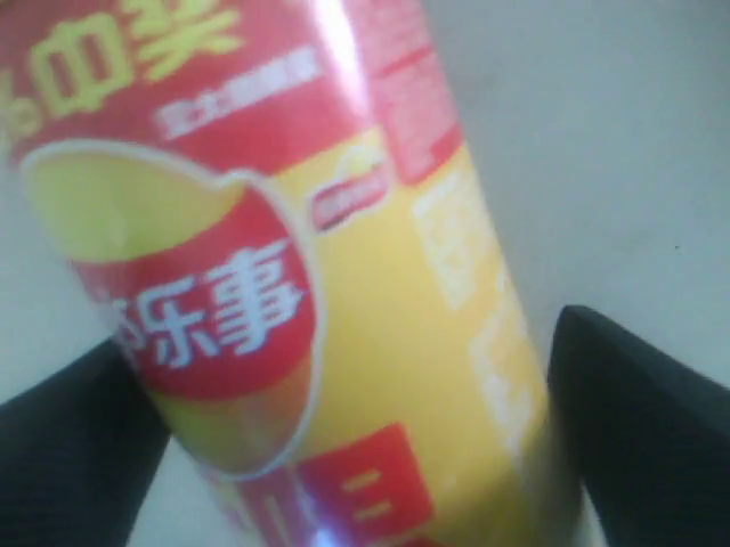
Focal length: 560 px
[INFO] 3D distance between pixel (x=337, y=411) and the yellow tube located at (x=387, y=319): 1.4 cm
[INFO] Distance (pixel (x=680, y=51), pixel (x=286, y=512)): 13.4 cm
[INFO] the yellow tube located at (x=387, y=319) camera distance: 7.2 cm
